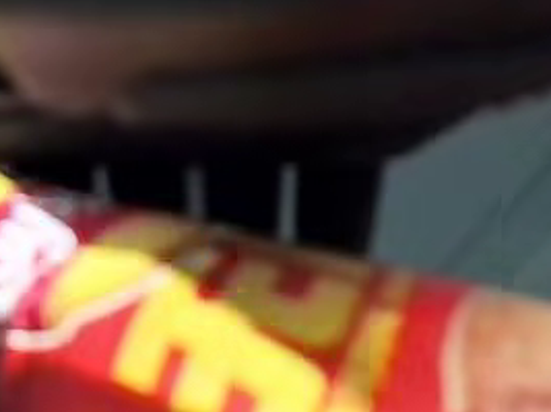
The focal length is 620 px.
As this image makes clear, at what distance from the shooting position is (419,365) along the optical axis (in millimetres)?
75

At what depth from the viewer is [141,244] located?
0.09 metres

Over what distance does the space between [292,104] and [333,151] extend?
0.46 inches

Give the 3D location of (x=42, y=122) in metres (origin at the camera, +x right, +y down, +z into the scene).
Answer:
(-0.026, -0.009, 0.070)

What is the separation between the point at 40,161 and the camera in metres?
0.08

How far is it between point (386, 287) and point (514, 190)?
43.6 centimetres

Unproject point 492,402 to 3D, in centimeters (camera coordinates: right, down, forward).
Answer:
(2.5, 2.3, 7.1)

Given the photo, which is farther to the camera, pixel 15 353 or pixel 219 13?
pixel 15 353

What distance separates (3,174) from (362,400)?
0.222 ft

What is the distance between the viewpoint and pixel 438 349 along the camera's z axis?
7.6cm

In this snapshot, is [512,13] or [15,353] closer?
[512,13]

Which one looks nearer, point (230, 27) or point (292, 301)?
point (230, 27)

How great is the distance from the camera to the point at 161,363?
0.08 m

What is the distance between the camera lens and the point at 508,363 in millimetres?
74

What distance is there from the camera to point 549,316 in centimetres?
7.9

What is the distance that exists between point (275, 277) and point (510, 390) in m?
0.03

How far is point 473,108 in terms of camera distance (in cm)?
6.9

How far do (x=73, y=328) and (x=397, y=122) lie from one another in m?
0.05

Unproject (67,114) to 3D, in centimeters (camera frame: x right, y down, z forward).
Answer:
(-2.2, -1.0, 6.7)

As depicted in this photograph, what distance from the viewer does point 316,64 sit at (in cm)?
6.1

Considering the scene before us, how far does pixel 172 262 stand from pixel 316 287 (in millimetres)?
21
